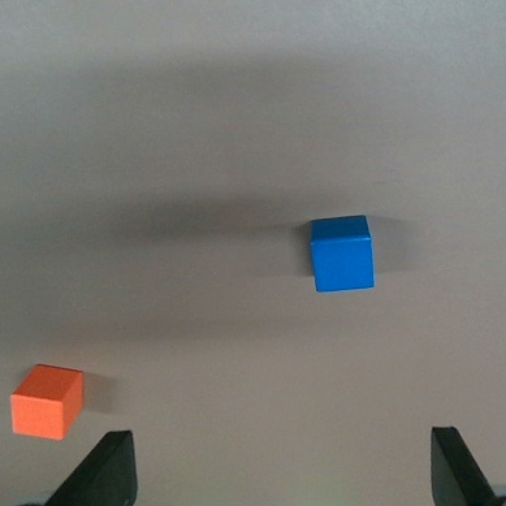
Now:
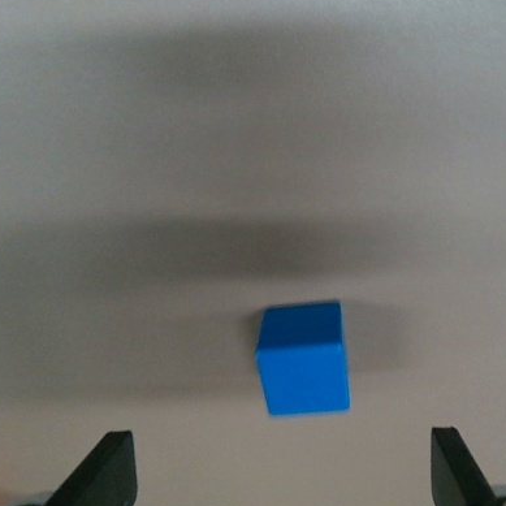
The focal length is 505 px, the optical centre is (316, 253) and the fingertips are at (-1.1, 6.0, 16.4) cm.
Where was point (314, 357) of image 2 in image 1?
[351, 245]
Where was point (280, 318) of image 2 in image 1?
[324, 223]
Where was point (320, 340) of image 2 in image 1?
[355, 234]
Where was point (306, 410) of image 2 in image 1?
[343, 286]
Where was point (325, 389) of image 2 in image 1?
[357, 270]
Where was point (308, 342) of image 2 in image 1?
[347, 235]
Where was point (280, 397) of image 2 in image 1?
[325, 277]
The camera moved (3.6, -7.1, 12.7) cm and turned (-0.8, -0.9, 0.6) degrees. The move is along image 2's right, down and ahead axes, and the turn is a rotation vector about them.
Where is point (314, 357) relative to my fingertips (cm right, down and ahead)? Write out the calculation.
In image 1: (351, 245)
Lens distortion: small
Without the rotation = (351, 245) rotated by (0.8, 0.9, -0.6) degrees = (359, 238)
Disparity in y = 238 - 357 = -119 px
Pixels from centre = 238 - 253 = -15 px
Depth = (focal length * move down - pixels from centre * move ahead) / disparity = (505 * (-7.1) - (-15) * 12.7) / (-119) = (-3585.5 - (-190.5)) / (-119) = -3395 / (-119) = 28.5 cm
Right of the camera = (x - centre x) * depth / focal length = (314 - 316) * 28.5 / 505 = -0.1 cm
Down from the camera = (y - centre y) * depth / focal length = (357 - 253) * 28.5 / 505 = 5.9 cm
From the fingertips = (right, down, depth) - fingertips = (-0.1, 5.9, 28.5) - (-1.1, 6.0, 16.4) = (1.0, -0.1, 12.1) cm
Between the fingers? no
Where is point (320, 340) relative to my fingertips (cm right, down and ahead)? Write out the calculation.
In image 1: (355, 234)
Lens distortion: small
Without the rotation = (355, 234) rotated by (0.8, 0.9, -0.6) degrees = (363, 226)
Disparity in y = 226 - 340 = -114 px
Pixels from centre = 226 - 253 = -27 px
Depth = (focal length * move down - pixels from centre * move ahead) / disparity = (505 * (-7.1) - (-27) * 12.7) / (-114) = (-3585.5 - (-342.9)) / (-114) = -3242.6 / (-114) = 28.4 cm
Right of the camera = (x - centre x) * depth / focal length = (320 - 316) * 28.4 / 505 = 0.2 cm
Down from the camera = (y - centre y) * depth / focal length = (340 - 253) * 28.4 / 505 = 4.9 cm
From the fingertips = (right, down, depth) - fingertips = (0.2, 4.9, 28.4) - (-1.1, 6.0, 16.4) = (1.3, -1.1, 12.0) cm
Between the fingers? no
